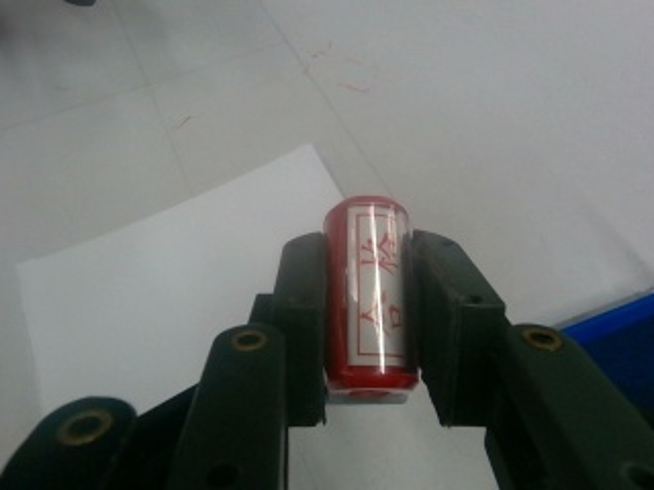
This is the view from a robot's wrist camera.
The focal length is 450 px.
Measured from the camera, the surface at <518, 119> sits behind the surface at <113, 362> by 7 centimeters.
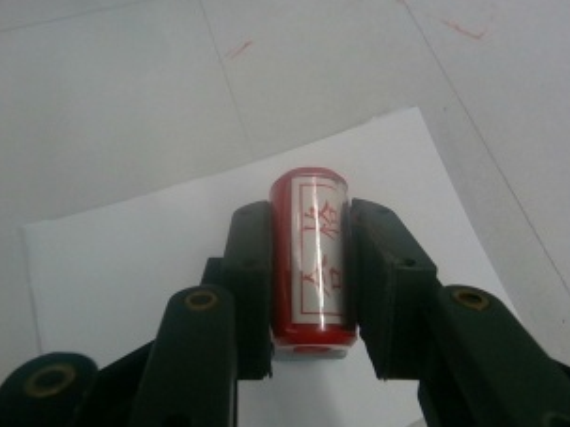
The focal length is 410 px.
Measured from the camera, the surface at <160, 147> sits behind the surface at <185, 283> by 2 centimeters.
